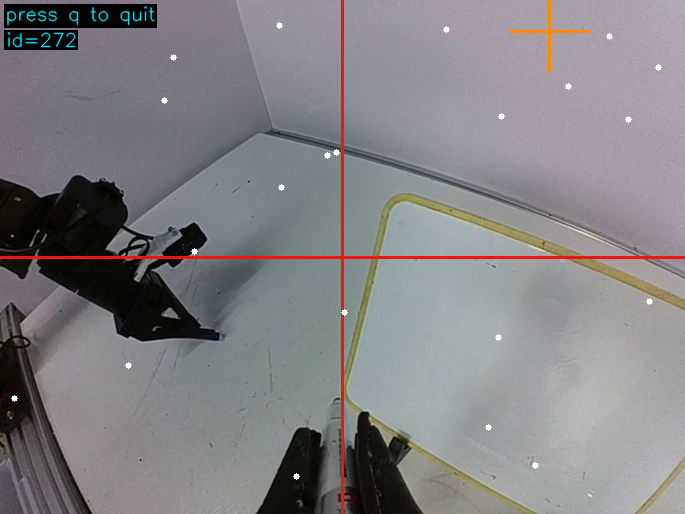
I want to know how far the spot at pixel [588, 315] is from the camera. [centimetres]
The distance from the camera to the spot at pixel [588, 315] comes out to 19.6 centimeters.
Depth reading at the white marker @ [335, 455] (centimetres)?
Judging by eye, the white marker @ [335, 455] is 7.9 centimeters from the camera.
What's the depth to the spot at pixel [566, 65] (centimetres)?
Judging by eye, the spot at pixel [566, 65] is 36.9 centimeters from the camera.
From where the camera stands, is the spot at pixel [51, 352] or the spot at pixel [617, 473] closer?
For the spot at pixel [51, 352] versus the spot at pixel [617, 473], closer to the camera is the spot at pixel [617, 473].
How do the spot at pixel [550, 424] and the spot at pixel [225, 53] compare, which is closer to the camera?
Between the spot at pixel [550, 424] and the spot at pixel [225, 53], the one closer to the camera is the spot at pixel [550, 424].
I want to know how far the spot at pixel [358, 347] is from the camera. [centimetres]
The camera is separated from the spot at pixel [358, 347] by 32.6 centimeters.
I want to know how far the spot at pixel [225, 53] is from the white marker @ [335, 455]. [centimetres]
Going straight from the spot at pixel [225, 53] to the white marker @ [335, 455] covers 88.2 centimeters.
